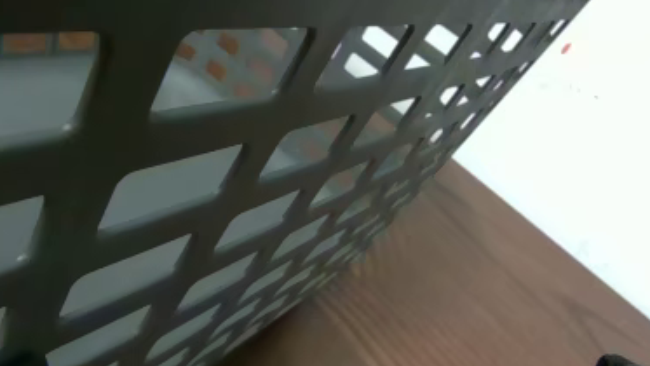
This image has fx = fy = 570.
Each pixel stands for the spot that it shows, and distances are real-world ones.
From pixel (x=309, y=77) to pixel (x=368, y=255) it is 34.6 centimeters.
Pixel (x=222, y=121) lies at a distance from pixel (x=412, y=309) of about 34.3 centimeters.
Seen from the camera, pixel (x=222, y=121) lies at a depth of 8.3 centimeters.
The range from the camera to pixel (x=309, y=77) is 9.3 centimeters.
Seen from the camera, pixel (x=136, y=103) lies at a depth of 6.5 centimeters.
Along the camera's viewing axis, pixel (x=211, y=234) is 11.5 centimeters out.
In this image, the depth of pixel (x=412, y=309) is roughly 40.2 centimeters.
The image puts pixel (x=467, y=229) at a depth of 53.8 centimeters.
